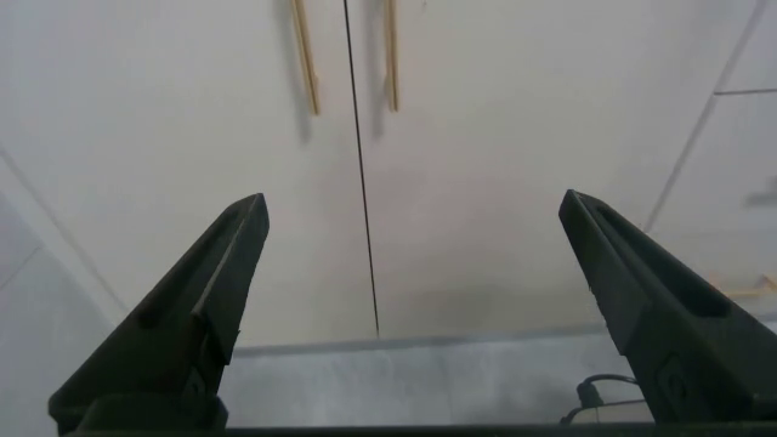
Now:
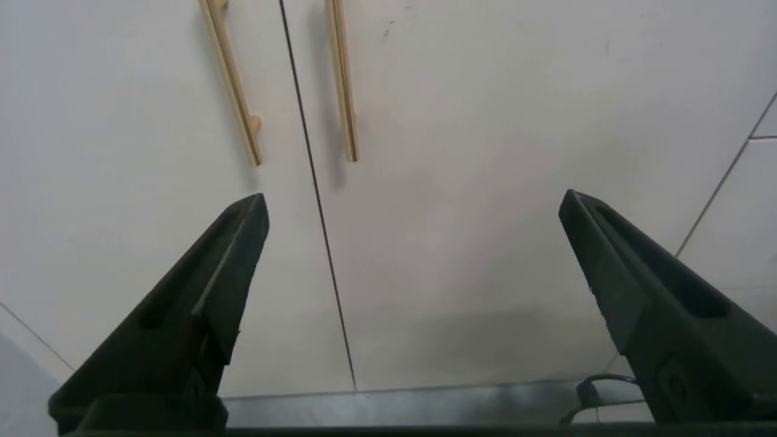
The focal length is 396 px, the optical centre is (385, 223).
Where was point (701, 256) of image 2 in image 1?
[679, 202]
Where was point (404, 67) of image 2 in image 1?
[437, 31]
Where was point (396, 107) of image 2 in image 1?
[429, 65]
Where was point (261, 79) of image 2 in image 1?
[324, 41]
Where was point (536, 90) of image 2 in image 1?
[540, 50]
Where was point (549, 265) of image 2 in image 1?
[551, 209]
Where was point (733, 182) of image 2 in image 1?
[702, 132]
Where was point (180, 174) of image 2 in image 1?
[248, 124]
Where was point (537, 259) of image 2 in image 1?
[540, 203]
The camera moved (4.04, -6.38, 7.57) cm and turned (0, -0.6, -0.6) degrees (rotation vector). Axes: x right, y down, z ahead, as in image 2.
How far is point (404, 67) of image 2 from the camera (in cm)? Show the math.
In image 1: (437, 31)
Lens distortion: small
With the camera's turn undone = (437, 31) rotated by (0, 0.6, 0.6) degrees = (443, 31)
Disparity in x = 443 - 404 = 39 px
Pixels from centre = 443 - 385 = 58 px
Depth = (focal length · move right - pixels from centre · move ahead) / disparity = (396 · 4.04 - 58 · 7.57) / 39 = (1599.84 - 439.06) / 39 = 1160.78 / 39 = 29.8 cm
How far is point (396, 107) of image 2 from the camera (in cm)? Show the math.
In image 1: (429, 65)
Lens distortion: small
With the camera's turn undone = (429, 65) rotated by (0, 0.6, 0.6) degrees = (435, 65)
Disparity in y = 65 - 107 = -42 px
Pixels from centre = 65 - 223 = -158 px
Depth = (focal length · move down - pixels from centre · move ahead) / disparity = (396 · (-6.38) - (-158) · 7.57) / (-42) = (-2526.48 - (-1196.06)) / (-42) = -1330.42 / (-42) = 31.7 cm
